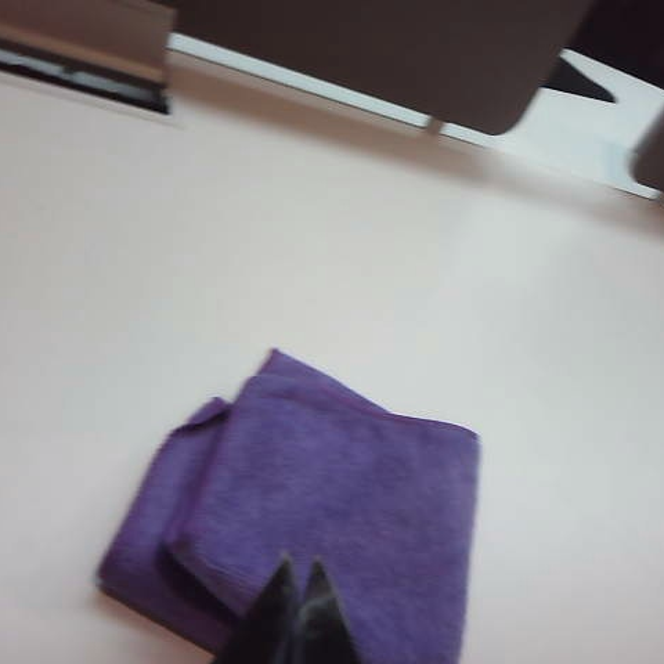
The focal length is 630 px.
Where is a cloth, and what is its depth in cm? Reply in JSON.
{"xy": [323, 504], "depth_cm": 30.8}
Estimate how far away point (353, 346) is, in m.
0.422
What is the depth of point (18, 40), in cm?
52.3
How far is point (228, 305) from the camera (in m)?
0.400
